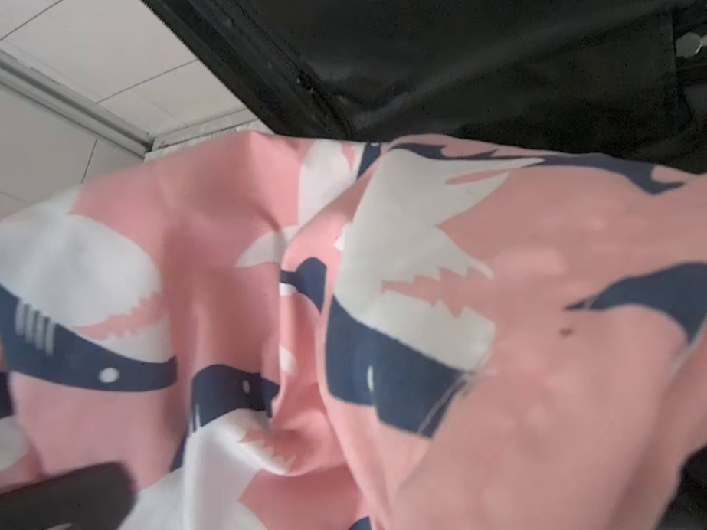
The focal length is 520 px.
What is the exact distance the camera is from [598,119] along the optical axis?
30.0 cm

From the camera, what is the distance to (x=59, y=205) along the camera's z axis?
186mm

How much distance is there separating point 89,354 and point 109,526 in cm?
5.6

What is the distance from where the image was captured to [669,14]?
0.835 ft

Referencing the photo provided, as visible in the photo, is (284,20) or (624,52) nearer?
(624,52)

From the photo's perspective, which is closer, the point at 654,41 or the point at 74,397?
the point at 74,397

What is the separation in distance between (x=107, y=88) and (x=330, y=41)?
19.84 inches

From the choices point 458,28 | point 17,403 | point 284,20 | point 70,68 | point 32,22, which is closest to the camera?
point 17,403

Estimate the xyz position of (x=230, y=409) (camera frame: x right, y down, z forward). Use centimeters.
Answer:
(-3.9, 4.5, 18.5)

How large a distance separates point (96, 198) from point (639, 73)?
275mm

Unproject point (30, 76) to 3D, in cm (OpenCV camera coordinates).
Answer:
(-41.9, -23.9, 76.6)

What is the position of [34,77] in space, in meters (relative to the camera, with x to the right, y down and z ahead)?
(-0.416, -0.239, 0.771)

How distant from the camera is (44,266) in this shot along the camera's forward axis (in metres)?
0.18

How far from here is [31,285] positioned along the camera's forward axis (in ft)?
0.59

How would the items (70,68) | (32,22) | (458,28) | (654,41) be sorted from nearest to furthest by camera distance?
(654,41)
(458,28)
(32,22)
(70,68)

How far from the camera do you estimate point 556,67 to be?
0.30 m

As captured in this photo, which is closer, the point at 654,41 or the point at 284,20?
the point at 654,41

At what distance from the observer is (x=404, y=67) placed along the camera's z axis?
0.37 metres

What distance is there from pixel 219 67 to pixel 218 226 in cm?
26.5

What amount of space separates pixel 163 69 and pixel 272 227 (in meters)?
0.59

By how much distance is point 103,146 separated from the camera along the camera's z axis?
2.788ft

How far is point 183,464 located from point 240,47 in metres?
0.31

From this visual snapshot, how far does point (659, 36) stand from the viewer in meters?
0.26
